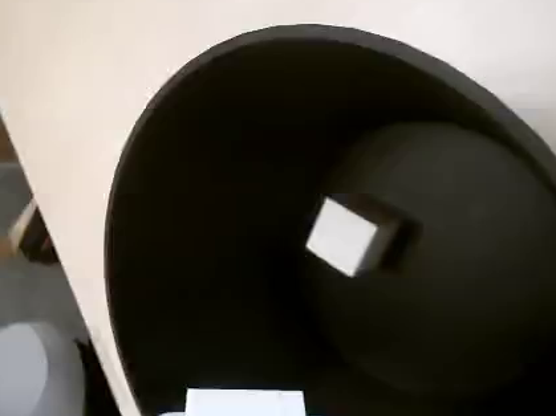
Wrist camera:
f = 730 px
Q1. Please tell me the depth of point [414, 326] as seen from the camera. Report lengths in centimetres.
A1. It's about 23.1 cm away.

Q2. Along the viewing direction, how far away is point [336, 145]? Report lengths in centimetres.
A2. About 22.7 cm from the camera.

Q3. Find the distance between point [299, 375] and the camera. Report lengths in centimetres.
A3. It's about 24.3 cm away.

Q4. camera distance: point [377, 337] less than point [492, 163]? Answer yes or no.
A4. no

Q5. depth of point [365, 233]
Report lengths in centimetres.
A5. Point [365, 233] sits about 22.3 cm away.

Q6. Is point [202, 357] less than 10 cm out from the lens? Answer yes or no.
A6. no

